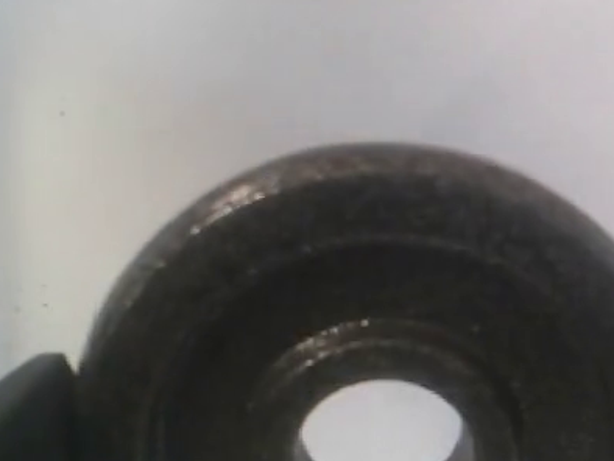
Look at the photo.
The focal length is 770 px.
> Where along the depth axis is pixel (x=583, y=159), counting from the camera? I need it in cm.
Estimated at 16.6 centimeters.
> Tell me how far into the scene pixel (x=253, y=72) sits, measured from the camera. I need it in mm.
I'd estimate 168 millimeters.
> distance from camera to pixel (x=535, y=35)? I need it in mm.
I'd estimate 161 millimeters.
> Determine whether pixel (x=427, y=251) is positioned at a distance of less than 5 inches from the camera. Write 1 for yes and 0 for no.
1
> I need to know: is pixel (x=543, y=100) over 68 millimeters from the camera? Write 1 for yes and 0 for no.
1
